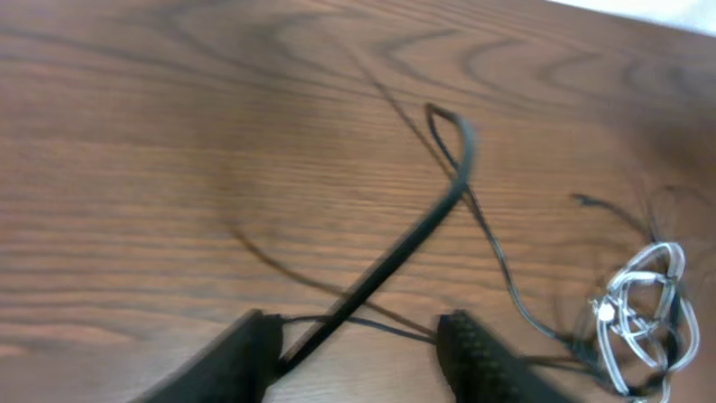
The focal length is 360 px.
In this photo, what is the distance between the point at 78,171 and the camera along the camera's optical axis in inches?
10.14

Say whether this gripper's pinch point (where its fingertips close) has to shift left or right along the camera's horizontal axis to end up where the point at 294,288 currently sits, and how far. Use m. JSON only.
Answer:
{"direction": "left", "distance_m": 0.051}

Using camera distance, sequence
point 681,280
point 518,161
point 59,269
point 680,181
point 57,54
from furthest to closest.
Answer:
point 680,181 > point 681,280 > point 518,161 > point 57,54 > point 59,269

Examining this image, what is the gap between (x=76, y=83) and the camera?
26.8 centimetres

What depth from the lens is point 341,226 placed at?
0.309 metres

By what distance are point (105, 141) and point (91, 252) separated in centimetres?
8.1

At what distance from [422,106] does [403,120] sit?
27 mm

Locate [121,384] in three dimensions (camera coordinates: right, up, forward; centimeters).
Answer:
(-16.1, -12.2, 24.1)

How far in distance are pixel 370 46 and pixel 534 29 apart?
0.216 meters

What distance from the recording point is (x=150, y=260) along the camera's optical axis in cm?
26.1

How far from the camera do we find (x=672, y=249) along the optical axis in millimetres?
428

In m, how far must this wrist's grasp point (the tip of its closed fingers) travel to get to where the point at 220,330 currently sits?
0.208

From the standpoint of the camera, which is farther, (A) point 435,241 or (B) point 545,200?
(B) point 545,200

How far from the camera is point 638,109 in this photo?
458mm

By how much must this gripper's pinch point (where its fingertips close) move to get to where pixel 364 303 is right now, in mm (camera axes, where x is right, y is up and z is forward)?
(4, -51, 207)

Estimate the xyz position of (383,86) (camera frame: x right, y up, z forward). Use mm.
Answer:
(22, 110, 348)

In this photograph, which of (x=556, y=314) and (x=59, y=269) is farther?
(x=556, y=314)

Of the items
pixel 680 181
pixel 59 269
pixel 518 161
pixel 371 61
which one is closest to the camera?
pixel 59 269

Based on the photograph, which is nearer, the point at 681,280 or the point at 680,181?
the point at 681,280

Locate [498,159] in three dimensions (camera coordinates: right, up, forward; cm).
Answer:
(14.2, 4.4, 37.4)

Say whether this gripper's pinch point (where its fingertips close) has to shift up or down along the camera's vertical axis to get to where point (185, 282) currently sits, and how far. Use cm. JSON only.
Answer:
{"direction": "down", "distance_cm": 2.5}

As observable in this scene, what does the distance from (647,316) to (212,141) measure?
0.480 metres

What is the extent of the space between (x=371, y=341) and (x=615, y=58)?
467 millimetres

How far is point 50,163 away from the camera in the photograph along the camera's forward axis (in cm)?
25.3

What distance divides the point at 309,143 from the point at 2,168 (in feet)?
0.697

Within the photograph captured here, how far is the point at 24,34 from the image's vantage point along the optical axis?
10.39 inches

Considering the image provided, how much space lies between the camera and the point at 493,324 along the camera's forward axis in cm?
33.6
